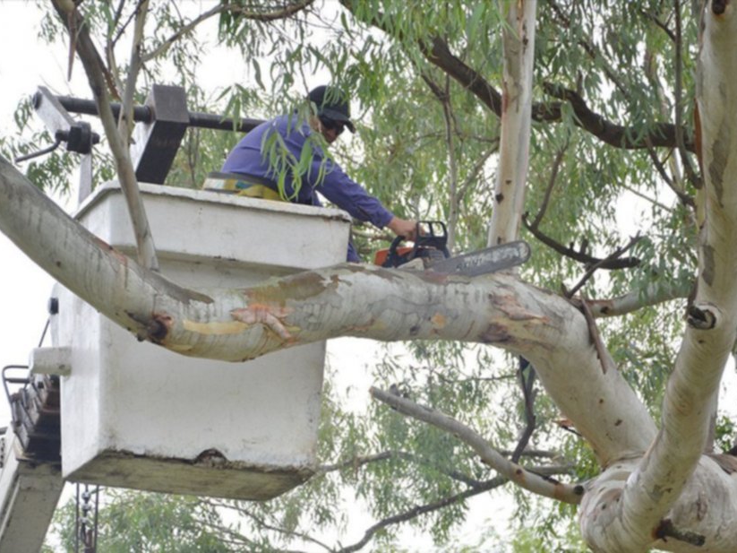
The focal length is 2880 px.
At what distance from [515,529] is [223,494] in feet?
42.8

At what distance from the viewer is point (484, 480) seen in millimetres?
20017

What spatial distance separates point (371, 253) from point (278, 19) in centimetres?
742

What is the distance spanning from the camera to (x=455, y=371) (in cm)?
1968

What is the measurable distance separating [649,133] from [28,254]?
5.92m

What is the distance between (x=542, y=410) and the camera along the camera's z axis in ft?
67.4

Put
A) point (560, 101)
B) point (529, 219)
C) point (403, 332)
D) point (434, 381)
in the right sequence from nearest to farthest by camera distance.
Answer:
point (403, 332) → point (560, 101) → point (529, 219) → point (434, 381)

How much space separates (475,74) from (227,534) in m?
9.73

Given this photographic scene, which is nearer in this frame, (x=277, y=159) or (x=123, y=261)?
(x=123, y=261)

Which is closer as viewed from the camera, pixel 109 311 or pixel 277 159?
pixel 109 311

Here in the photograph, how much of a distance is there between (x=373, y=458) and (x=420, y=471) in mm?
739

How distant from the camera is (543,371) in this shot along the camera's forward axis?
9945 mm

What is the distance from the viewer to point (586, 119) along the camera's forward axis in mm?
12890

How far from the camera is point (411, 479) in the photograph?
2027cm

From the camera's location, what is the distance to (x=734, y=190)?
7.84 m

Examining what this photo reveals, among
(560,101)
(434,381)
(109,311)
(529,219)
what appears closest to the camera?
(109,311)

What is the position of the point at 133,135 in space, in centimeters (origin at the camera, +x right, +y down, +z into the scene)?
(-86, -52, 1058)

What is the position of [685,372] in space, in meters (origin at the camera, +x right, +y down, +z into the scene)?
(0.97, 0.29, 8.79)

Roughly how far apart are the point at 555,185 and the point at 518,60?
579cm

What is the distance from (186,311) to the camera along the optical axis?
7558mm

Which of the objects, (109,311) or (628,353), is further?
(628,353)

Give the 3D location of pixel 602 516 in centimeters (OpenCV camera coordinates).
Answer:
(82, 84, 1005)

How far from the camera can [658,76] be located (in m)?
15.0
